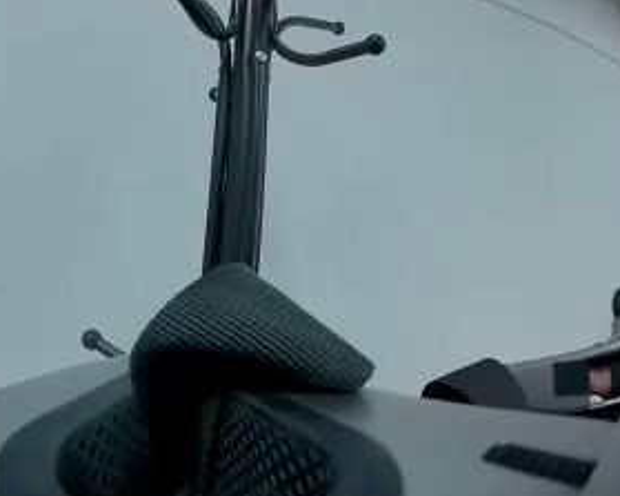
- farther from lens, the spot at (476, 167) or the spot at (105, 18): the spot at (476, 167)
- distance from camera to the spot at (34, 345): 69.3 centimetres
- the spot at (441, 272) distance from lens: 108.5 centimetres
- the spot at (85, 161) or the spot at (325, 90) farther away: the spot at (325, 90)
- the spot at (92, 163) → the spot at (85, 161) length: 2.1 centimetres
